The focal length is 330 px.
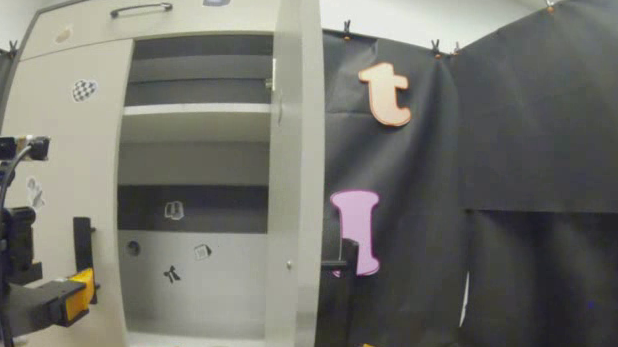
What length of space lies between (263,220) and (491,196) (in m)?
0.793

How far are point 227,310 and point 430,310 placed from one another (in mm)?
790

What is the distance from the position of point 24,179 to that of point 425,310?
1.303 metres

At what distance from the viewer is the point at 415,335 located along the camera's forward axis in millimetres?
1057

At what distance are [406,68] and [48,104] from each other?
3.978 ft

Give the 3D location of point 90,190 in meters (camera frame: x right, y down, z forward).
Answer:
(-0.331, 0.015, 0.409)

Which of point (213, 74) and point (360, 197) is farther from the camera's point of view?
point (360, 197)

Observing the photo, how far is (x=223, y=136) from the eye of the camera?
2.194 feet

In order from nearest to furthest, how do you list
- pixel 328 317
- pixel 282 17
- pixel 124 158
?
1. pixel 282 17
2. pixel 124 158
3. pixel 328 317

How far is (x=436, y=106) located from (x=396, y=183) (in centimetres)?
43.1

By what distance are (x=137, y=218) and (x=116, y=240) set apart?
355 millimetres

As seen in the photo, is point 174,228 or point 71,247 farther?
point 174,228

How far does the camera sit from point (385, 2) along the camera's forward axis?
4.185ft

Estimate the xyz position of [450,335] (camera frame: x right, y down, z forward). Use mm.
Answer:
(616, 715, 1077)

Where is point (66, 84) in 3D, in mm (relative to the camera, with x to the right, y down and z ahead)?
(-400, -200, 419)

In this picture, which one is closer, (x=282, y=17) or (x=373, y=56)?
(x=282, y=17)

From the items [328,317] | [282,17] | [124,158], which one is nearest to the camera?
[282,17]

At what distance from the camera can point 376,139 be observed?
1138mm

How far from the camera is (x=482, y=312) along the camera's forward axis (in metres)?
0.971

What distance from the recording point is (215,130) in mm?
604

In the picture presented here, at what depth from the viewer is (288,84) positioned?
0.985ft

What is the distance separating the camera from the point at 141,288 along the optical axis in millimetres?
720

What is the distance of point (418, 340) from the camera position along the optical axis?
3.464 feet
